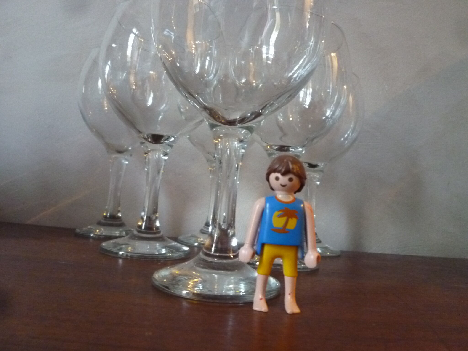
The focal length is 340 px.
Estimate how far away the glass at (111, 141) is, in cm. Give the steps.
Endpoints: (98, 48), (93, 238)
True size: about 22.0 cm
Apparent size = sqrt((98 - 93)^2 + (238 - 48)^2) = 190 px
Depth = focal length * true size / apparent size = 340 * 22.0 / 190 = 39.4 cm
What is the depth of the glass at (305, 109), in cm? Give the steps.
Endpoints: (347, 47), (270, 158)
True size: about 11.9 cm
Apparent size = sqrt((347 - 270)^2 + (158 - 47)^2) = 135 px
Depth = focal length * true size / apparent size = 340 * 11.9 / 135 = 30.0 cm
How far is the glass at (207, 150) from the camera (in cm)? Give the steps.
Endpoints: (205, 123), (193, 246)
True size: about 14.5 cm
Apparent size = sqrt((205 - 193)^2 + (246 - 123)^2) = 124 px
Depth = focal length * true size / apparent size = 340 * 14.5 / 124 = 39.8 cm
